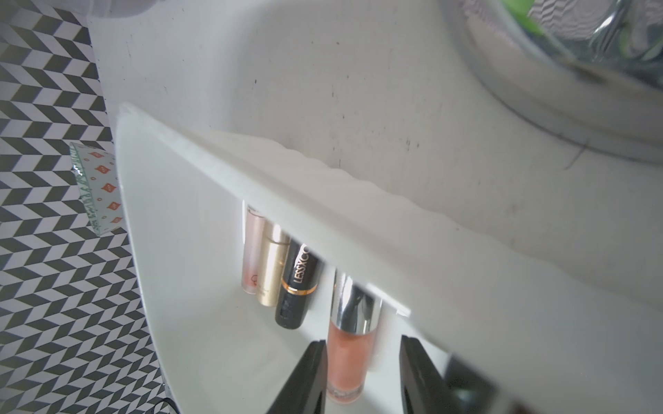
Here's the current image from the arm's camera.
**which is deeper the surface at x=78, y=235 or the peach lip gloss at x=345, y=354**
the surface at x=78, y=235

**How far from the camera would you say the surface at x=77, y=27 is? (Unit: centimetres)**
37.7 cm

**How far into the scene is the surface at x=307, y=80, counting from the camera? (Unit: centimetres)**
11.7 cm

